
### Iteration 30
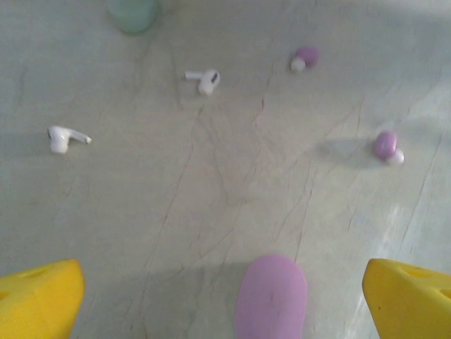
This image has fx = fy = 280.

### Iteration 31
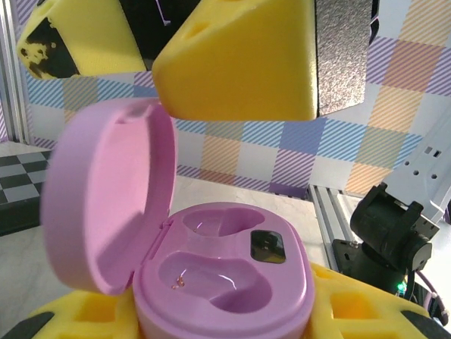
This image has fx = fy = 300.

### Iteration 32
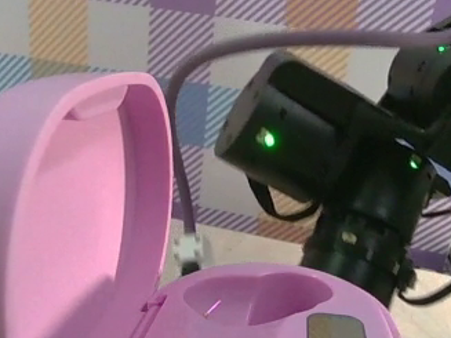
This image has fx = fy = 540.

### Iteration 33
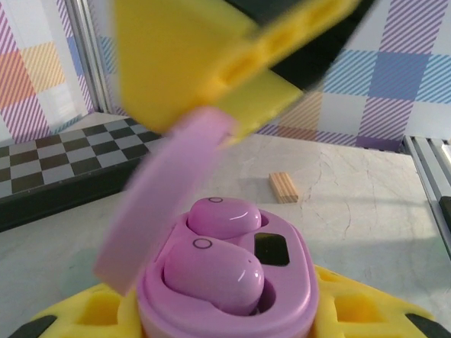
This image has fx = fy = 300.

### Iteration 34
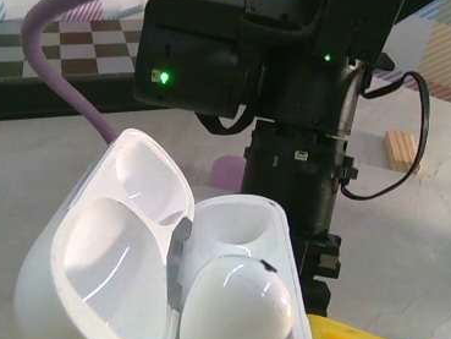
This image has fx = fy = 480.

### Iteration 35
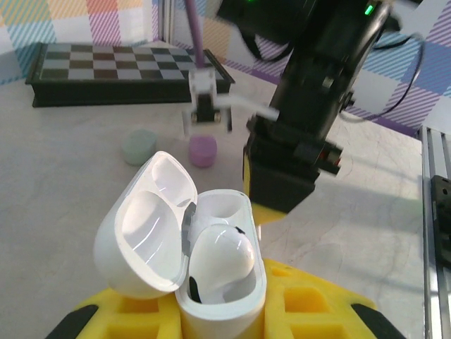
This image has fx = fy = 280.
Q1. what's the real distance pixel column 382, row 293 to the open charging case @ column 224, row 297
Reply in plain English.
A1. It comes to 31.3 centimeters.

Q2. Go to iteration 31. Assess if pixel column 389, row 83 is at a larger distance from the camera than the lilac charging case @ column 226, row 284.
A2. yes

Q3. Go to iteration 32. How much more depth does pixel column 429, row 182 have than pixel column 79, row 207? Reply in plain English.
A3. Something like 22.1 centimeters.

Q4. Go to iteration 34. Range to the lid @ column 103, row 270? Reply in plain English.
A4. 6.4 centimeters or so.

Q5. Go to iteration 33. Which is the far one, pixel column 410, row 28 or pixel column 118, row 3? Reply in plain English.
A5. That's pixel column 410, row 28.

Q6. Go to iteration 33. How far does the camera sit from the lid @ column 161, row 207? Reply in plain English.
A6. Depth: 5.2 centimeters.

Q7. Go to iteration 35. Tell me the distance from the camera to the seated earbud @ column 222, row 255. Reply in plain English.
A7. About 5.9 centimeters.

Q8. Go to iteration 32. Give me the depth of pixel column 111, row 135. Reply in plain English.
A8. I'd estimate 8.7 centimeters.

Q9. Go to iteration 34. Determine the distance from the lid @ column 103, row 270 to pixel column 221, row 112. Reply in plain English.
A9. That's roughly 20.4 centimeters.

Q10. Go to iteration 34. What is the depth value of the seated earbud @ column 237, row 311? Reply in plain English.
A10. Close to 5.9 centimeters.

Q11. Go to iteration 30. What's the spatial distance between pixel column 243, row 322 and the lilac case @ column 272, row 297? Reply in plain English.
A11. approx 2.5 centimeters

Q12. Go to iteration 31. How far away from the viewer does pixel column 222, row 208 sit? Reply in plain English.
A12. The camera is 9.2 centimeters from pixel column 222, row 208.

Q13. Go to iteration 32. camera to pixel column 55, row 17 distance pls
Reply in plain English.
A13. Maybe 76.1 centimeters.

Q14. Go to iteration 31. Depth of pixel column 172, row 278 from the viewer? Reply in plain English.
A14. About 6.4 centimeters.

